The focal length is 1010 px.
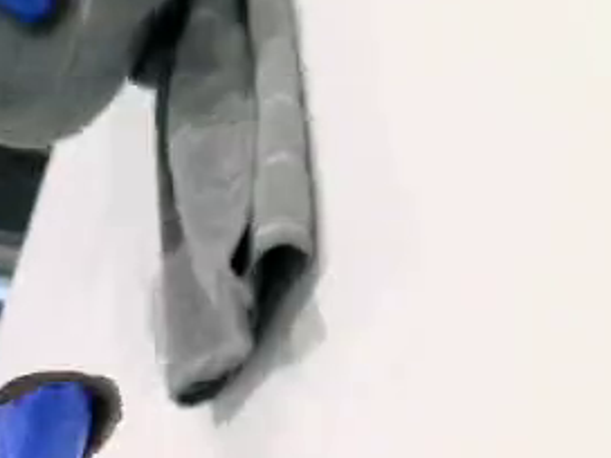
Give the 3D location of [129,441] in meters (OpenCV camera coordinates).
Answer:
(-0.073, 0.088, 0.413)

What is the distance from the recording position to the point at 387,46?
11.47 inches

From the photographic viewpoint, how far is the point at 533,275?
0.713ft

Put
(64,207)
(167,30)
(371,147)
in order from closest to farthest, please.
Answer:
1. (371,147)
2. (167,30)
3. (64,207)

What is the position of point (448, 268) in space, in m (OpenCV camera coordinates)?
(0.033, 0.009, 0.243)

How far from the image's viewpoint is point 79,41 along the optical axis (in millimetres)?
431

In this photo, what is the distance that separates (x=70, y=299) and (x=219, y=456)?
0.229 m

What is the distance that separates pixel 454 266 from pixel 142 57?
247 millimetres

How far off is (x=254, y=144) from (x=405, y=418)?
0.132 meters

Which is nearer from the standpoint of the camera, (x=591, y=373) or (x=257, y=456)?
(x=591, y=373)

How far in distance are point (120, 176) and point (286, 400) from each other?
22.7 centimetres

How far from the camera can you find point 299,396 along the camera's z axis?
11.50 inches

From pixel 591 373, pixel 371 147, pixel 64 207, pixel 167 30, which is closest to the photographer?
pixel 591 373

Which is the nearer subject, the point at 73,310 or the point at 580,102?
the point at 580,102

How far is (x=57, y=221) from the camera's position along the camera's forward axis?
59.2 centimetres

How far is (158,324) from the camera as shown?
40.8 centimetres

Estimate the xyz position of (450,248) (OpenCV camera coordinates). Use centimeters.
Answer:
(3.3, 0.5, 24.4)

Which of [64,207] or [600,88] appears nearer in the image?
[600,88]

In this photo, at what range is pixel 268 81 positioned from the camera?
0.350 metres

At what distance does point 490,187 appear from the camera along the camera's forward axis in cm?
23.6

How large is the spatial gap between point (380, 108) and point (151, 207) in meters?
0.182

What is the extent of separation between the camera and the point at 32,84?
0.436 meters

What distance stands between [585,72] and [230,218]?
0.514 feet
